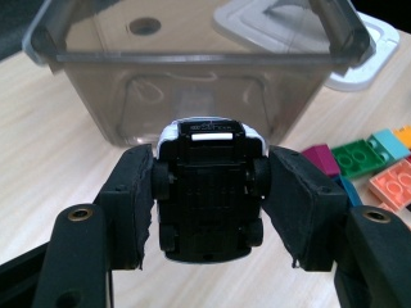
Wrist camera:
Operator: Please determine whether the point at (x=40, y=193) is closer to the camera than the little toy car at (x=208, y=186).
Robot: no
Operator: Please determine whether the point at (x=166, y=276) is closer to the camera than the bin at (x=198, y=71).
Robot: no
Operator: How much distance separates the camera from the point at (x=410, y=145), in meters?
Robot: 0.274
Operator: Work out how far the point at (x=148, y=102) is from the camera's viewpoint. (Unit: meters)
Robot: 0.221
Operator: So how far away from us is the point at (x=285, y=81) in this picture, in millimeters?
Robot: 208
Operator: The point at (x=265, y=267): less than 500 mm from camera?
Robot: yes
